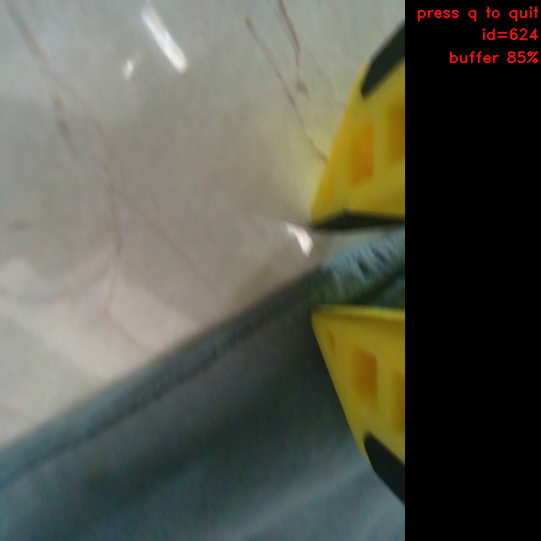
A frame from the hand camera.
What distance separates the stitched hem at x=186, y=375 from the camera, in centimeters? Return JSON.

{"result_cm": 7.8}

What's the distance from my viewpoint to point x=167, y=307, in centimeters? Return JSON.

{"result_cm": 7.5}

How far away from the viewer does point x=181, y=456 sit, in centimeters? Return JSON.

{"result_cm": 7.8}

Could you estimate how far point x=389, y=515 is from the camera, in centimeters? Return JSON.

{"result_cm": 11.7}

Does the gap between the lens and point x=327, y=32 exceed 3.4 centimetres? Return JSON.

{"result": true}

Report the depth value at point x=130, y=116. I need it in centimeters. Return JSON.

{"result_cm": 6.3}

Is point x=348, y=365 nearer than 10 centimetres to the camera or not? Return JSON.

{"result": true}

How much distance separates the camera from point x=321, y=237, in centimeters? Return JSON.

{"result_cm": 9.2}

